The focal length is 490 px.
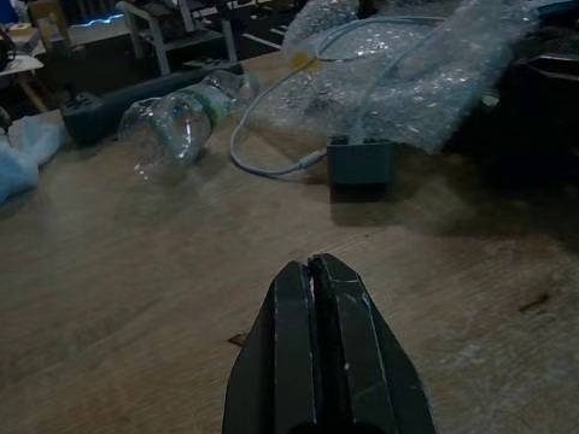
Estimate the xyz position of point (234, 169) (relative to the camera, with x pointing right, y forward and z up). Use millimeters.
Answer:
(-44, 396, 38)

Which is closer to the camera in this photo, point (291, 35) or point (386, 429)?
point (386, 429)

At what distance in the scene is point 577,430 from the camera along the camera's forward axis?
185 mm

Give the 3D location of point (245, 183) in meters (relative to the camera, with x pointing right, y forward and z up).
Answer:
(-0.033, 0.375, 0.025)

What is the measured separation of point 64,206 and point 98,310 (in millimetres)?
147

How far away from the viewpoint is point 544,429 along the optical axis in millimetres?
186

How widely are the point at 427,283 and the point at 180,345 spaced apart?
5.10 inches

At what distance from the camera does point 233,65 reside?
1.732 feet

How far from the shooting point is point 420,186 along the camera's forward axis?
33.6cm

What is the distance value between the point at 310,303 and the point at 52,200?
0.368 m

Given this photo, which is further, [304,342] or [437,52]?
[437,52]

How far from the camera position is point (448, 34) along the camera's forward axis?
0.359 meters

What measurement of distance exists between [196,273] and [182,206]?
3.28 inches

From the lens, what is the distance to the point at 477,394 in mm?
201

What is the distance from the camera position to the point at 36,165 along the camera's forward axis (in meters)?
0.441

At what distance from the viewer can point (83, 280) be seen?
298 millimetres

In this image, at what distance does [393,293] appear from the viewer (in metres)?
0.256

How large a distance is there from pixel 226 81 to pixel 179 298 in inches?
10.75

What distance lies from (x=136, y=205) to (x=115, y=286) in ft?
0.318

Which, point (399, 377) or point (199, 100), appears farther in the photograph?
point (199, 100)

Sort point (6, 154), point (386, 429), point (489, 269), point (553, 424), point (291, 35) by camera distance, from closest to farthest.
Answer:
1. point (386, 429)
2. point (553, 424)
3. point (489, 269)
4. point (6, 154)
5. point (291, 35)

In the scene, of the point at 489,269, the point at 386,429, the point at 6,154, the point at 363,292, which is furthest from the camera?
the point at 6,154

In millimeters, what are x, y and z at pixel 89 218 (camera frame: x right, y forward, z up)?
(-149, 364, -1)
